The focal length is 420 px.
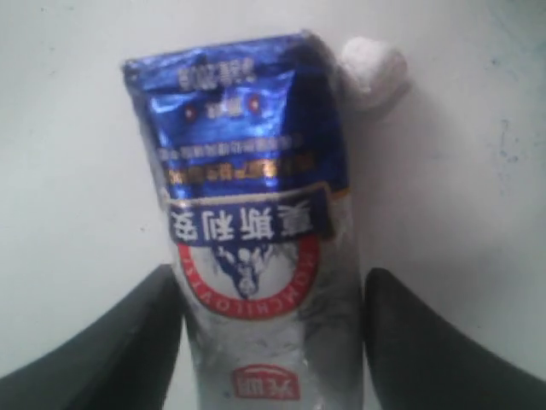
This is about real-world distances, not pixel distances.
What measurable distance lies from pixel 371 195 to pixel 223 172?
2.51 inches

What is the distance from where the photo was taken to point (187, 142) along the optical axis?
90 millimetres

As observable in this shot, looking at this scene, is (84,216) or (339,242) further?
(84,216)

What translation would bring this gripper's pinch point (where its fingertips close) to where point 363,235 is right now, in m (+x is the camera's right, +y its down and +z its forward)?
(0.031, -0.016, 0.019)

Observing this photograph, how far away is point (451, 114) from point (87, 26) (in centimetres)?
11.9

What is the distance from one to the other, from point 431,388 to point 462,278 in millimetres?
77

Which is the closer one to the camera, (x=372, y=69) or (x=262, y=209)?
(x=262, y=209)

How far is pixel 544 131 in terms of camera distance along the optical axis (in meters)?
0.123

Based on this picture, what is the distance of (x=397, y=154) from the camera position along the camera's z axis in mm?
131

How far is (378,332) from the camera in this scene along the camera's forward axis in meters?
0.094

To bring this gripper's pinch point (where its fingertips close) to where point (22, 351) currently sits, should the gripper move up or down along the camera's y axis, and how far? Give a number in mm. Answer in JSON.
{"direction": "down", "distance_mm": 37}

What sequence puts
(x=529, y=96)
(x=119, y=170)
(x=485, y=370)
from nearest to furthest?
1. (x=485, y=370)
2. (x=529, y=96)
3. (x=119, y=170)

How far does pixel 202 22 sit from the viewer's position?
132 mm

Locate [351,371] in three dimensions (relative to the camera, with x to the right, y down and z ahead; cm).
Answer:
(1.9, 4.4, 10.1)

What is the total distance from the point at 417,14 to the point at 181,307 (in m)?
0.103

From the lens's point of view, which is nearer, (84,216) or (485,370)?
(485,370)

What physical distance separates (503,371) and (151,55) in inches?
4.96

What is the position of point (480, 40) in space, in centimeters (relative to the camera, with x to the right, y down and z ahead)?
(5.9, -4.1, 12.0)

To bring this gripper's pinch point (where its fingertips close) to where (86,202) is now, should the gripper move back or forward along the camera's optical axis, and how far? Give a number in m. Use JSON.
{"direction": "forward", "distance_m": 0.035}

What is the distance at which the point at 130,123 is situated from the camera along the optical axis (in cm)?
14.5

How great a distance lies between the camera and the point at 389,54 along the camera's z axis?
111 millimetres

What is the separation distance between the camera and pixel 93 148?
5.87 inches

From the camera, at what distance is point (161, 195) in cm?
9.6

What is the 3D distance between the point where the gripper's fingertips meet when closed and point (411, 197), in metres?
0.055

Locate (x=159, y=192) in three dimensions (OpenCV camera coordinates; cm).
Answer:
(-2.6, 0.1, 9.6)

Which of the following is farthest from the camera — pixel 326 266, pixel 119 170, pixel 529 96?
pixel 119 170
